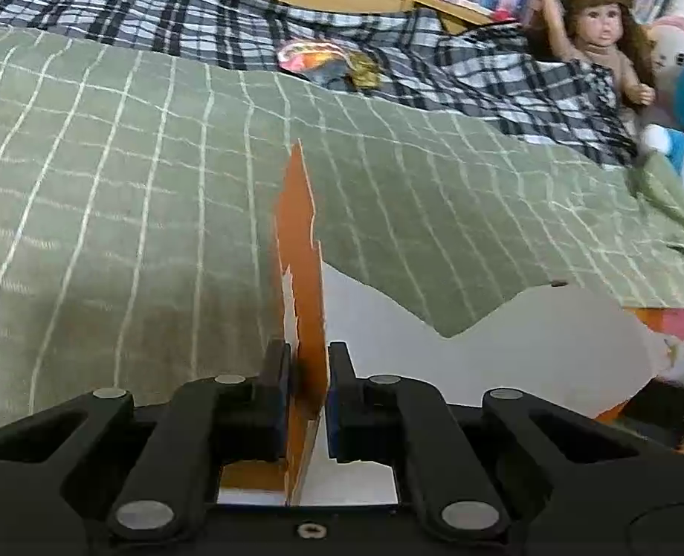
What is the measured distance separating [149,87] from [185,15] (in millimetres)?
235

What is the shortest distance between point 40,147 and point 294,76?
0.844 feet

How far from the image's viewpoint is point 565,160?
0.542 metres

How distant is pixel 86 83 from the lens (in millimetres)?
324

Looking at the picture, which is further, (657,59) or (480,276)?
(657,59)

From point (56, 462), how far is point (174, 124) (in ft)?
1.008

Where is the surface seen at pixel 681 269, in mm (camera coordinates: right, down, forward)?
(322, 0, 458)

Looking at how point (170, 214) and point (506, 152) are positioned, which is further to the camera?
point (506, 152)

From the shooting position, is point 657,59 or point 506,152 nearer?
point 506,152

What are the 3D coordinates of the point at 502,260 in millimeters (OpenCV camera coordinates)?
(105, -10, 355)

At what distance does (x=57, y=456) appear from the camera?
2.74 inches

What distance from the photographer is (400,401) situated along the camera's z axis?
98 millimetres

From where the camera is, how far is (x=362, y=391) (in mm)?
108

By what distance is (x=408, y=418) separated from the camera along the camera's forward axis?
9.1cm

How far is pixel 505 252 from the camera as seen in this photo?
0.367m

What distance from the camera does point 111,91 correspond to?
13.03 inches

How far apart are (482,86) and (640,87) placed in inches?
8.52

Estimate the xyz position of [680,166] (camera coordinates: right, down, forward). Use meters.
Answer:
(0.403, -0.120, 0.561)

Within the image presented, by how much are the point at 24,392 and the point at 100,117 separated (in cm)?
20.5

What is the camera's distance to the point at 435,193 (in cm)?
39.5

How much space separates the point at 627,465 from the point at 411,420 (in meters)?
0.036

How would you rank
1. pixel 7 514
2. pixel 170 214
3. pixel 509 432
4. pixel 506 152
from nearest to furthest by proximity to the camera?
pixel 7 514 → pixel 509 432 → pixel 170 214 → pixel 506 152

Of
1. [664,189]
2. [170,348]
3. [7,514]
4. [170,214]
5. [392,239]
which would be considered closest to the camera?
[7,514]
